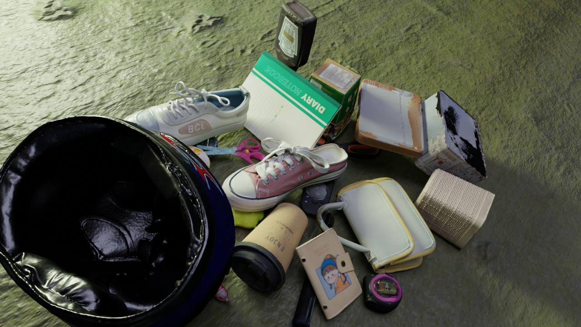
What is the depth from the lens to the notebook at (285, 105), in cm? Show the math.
Opposite edges: (243, 82), (321, 136)
True span across the line of sight ≈ 18.5 cm
Apparent span = √((321 − 243)² + (136 − 82)²) = 95 px
Focal length ≈ 420 px
Depth = focal length × true span / apparent span = 420 × 18.5 / 95 = 81.8 cm
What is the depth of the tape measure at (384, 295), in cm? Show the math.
Opposite edges: (382, 273), (382, 313)
True span across the line of sight ≈ 6.2 cm
Apparent span = 313 − 273 = 40 px
Depth = focal length × true span / apparent span = 420 × 6.2 / 40 = 65.1 cm
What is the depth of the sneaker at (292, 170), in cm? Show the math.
Opposite edges: (229, 202), (345, 150)
True span across the line of sight ≈ 21.6 cm
Apparent span = √((345 − 229)² + (202 − 150)²) = 127 px
Depth = focal length × true span / apparent span = 420 × 21.6 / 127 = 71.4 cm
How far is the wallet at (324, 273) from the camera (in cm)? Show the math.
Opposite edges: (315, 237), (346, 307)
True span across the line of sight ≈ 11.8 cm
Apparent span = √((346 − 315)² + (307 − 237)²) = 77 px
Depth = focal length × true span / apparent span = 420 × 11.8 / 77 = 64.4 cm
